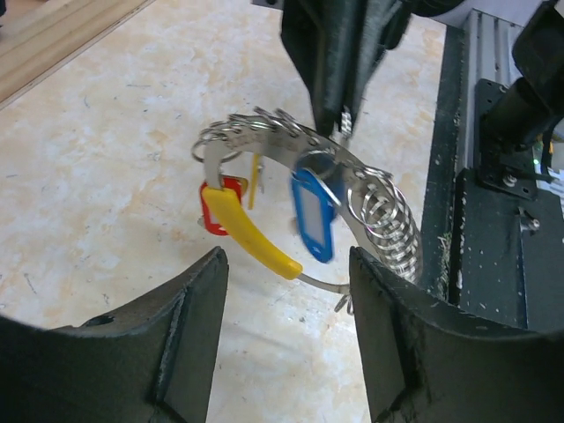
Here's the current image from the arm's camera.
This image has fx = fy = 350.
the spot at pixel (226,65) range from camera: 42cm.
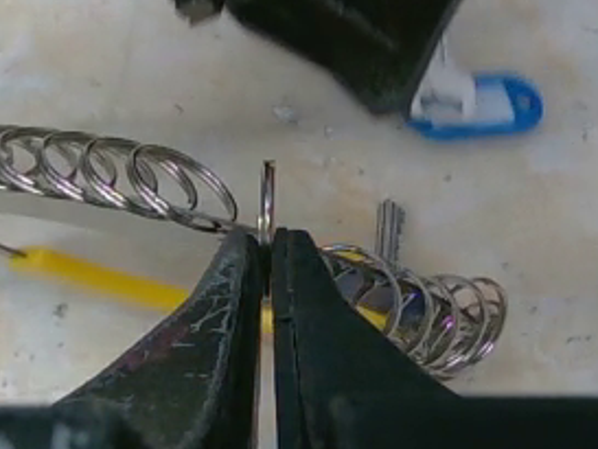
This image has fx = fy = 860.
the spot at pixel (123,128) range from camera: 26cm.
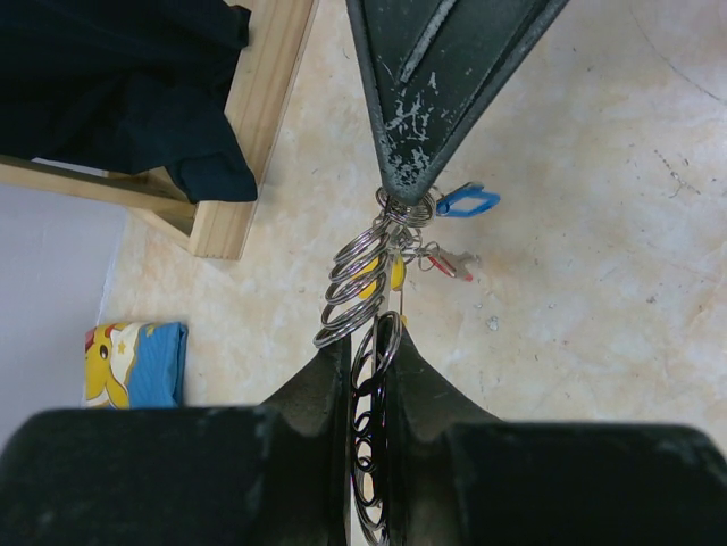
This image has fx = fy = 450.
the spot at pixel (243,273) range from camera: 44cm.
